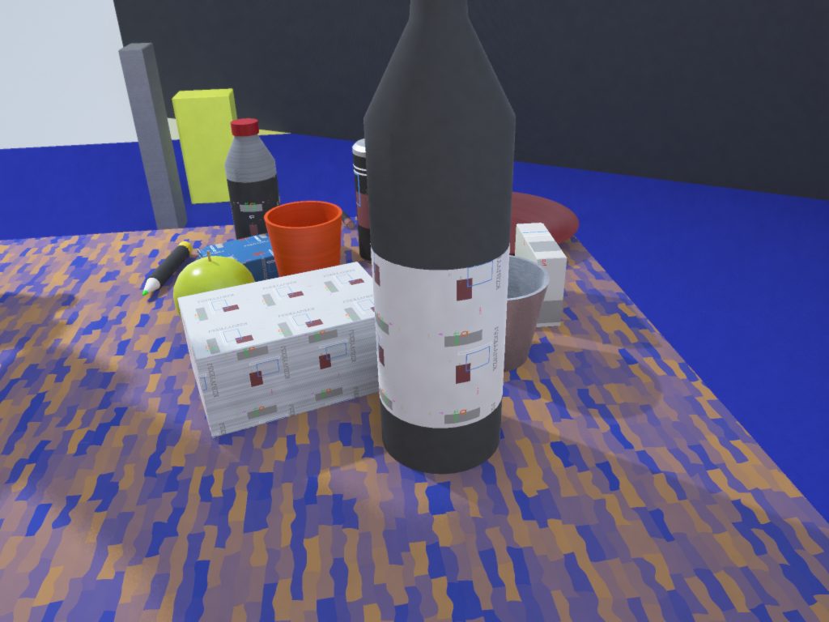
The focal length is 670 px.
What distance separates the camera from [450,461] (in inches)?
18.03

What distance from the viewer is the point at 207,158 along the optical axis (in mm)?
3581

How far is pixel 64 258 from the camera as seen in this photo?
803 mm

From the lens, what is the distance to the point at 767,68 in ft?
11.12

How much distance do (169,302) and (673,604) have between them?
54.2cm

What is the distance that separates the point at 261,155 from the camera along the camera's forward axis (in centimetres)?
75.3

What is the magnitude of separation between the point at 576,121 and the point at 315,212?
3.61 metres

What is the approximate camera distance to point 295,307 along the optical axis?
53.2cm

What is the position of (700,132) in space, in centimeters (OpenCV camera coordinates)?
(156.1, -97.3, 366.7)

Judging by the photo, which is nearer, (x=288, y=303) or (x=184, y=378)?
(x=288, y=303)

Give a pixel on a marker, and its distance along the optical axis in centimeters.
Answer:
(167, 267), 73.9 centimeters

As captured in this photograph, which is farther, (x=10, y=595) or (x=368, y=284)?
(x=368, y=284)

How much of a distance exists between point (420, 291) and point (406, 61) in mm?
128

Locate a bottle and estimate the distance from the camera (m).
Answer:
(250, 179), 0.753 m

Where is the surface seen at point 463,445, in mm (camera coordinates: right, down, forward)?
(33, 91, 454)

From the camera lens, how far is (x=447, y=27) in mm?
351

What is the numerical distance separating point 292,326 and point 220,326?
55 mm

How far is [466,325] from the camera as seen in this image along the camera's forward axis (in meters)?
0.41

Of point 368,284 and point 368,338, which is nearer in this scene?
point 368,338
